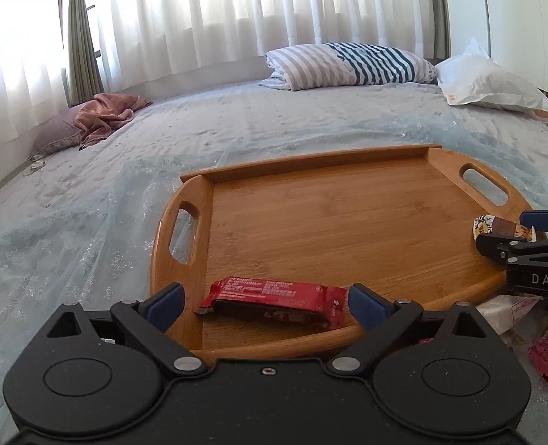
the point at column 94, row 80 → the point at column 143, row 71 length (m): 0.303
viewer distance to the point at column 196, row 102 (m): 1.000
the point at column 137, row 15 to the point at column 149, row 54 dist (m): 0.275
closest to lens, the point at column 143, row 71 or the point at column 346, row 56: point at column 346, row 56
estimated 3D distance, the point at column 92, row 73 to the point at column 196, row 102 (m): 0.784
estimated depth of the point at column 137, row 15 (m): 1.056
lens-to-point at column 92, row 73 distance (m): 1.090
